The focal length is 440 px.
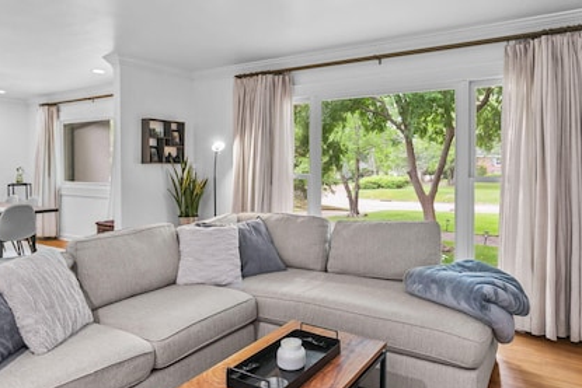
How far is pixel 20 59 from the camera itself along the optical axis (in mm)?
4871

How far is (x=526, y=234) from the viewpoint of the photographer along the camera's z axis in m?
3.43

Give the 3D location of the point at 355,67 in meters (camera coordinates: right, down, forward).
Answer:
(0.66, -1.29, 4.37)

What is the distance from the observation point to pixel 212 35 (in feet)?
12.9

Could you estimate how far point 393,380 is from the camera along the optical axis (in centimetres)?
250

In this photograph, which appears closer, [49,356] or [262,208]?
[49,356]

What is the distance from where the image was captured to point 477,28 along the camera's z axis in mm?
3585

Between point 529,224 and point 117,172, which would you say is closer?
point 529,224

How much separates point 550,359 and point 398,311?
1367 millimetres

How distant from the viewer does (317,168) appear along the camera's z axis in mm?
4748

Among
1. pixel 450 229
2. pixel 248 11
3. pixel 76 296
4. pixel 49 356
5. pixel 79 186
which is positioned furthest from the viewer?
pixel 79 186

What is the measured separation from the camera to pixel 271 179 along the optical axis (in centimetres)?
487

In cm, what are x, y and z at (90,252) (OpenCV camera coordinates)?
(-120, 35, 269)

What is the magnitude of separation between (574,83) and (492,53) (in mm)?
690

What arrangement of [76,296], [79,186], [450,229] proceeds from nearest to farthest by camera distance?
[76,296] → [450,229] → [79,186]

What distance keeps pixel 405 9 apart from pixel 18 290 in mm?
3027

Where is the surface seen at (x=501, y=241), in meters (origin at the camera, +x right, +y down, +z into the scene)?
(1.75, 0.39, 3.61)

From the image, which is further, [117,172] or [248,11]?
[117,172]

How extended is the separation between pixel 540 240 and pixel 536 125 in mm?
895

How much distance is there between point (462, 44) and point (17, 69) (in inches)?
202

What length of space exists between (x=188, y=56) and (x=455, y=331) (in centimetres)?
382

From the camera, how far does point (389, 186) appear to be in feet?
14.4

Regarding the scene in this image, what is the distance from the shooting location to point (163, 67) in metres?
5.14
